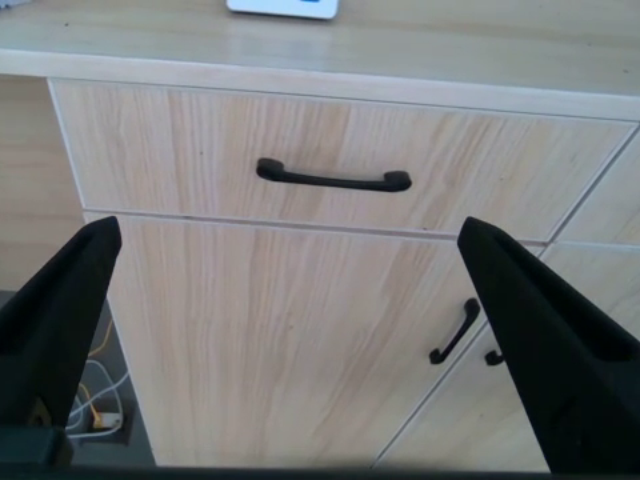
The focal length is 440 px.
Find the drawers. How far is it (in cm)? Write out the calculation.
Pixel: (234, 147)
Edges: (70, 143), (588, 180)
Size in the image = √((588 - 70)² + (180 - 143)²) = 519 px
Actual size ≈ 44.8 cm
Depth = focal length × actual size / size in the image = 440 × 44.8 / 519 = 38.0 cm
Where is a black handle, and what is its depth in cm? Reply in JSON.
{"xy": [334, 182], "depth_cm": 37.2}
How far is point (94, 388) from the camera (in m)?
1.102
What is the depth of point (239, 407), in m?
0.706
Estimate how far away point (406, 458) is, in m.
0.853
